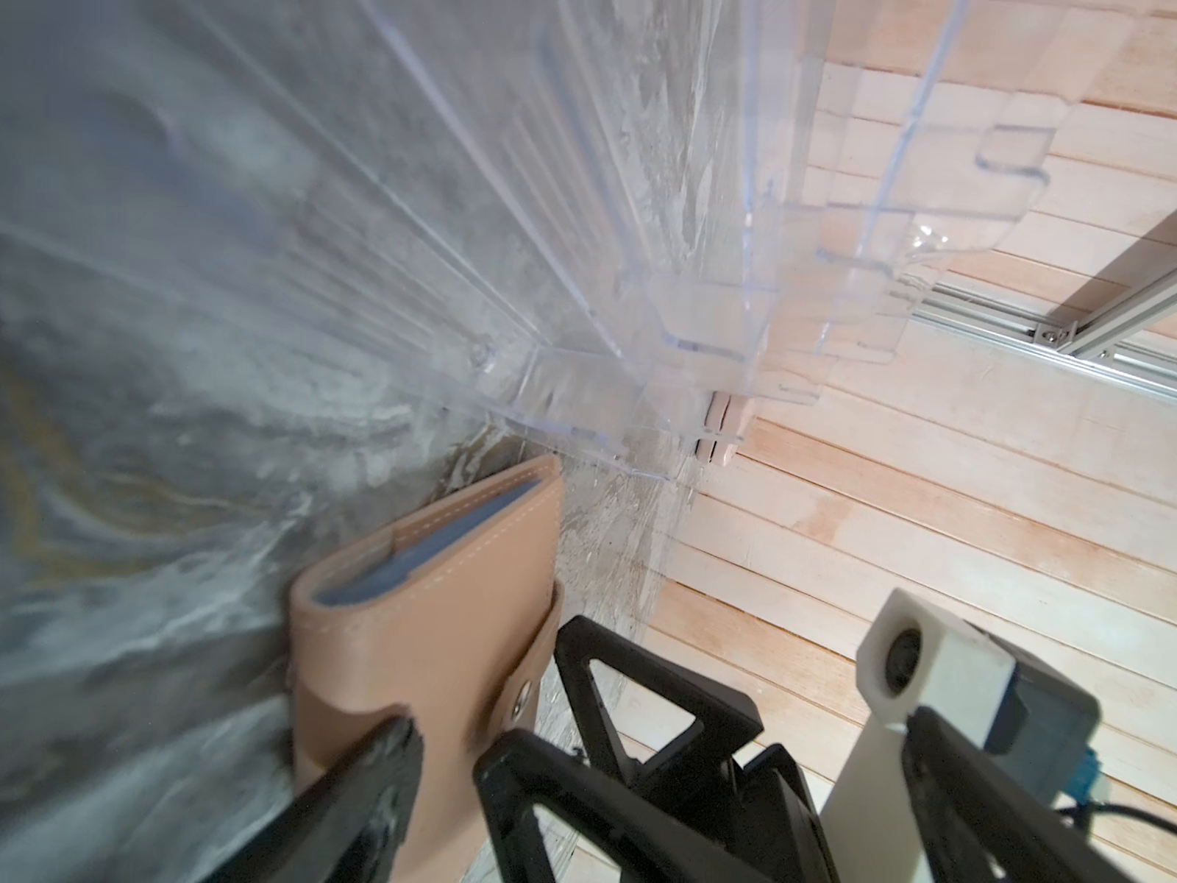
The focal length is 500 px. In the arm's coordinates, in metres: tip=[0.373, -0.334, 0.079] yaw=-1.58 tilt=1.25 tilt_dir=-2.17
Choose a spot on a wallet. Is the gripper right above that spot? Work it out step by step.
Wallet: pixel (423, 614)
Where the gripper would land: (449, 633)
Error right in the image ≈ 0.001 m
Error up in the image ≈ 0.011 m
Image right, in the arm's axes = (cos(yaw), sin(yaw)) = (cos(-1.58), sin(-1.58)) = (-0.009, -1.000)
Image up, in the arm's axes = (-sin(yaw), cos(yaw)) = (1.000, -0.009)
Move = error right × image right + error up × image up = 0.001 × (-0.009, -1.000) + 0.011 × (1.000, -0.009) = (0.011, -0.001) m
Goal = tip + move = (0.373, -0.334) + (0.011, -0.001) = (0.384, -0.335) m
Distance to move = √(0.011² + (-0.001)²) = 0.011 m
Lined up (within 0.02 m)? 0.011 < 0.02, so yes
